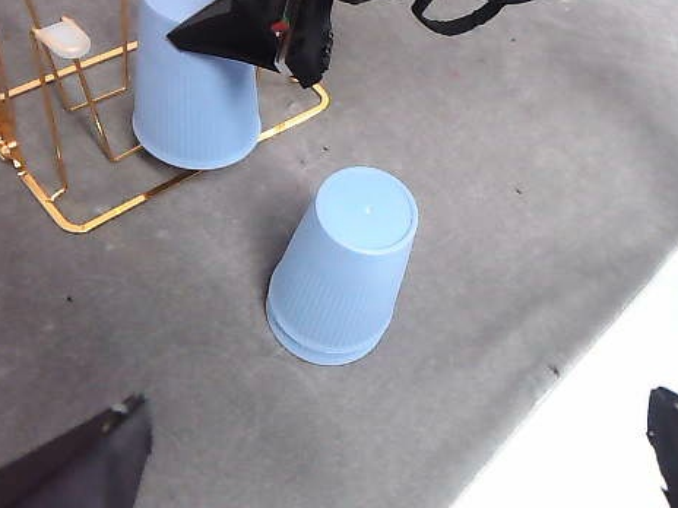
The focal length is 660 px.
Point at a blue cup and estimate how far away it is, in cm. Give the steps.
Position in the image: (336, 279)
Edge pixels: (291, 239), (397, 292)
Span in the image = √((397 − 291)² + (292 − 239)²) = 119 px
Physical span ≈ 7.0 cm
Distance = focal length × physical span / span in the image = 660 × 7.0 / 119 = 38.8 cm
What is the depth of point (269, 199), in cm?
49.6
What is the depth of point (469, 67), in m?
0.628
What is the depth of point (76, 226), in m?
0.445
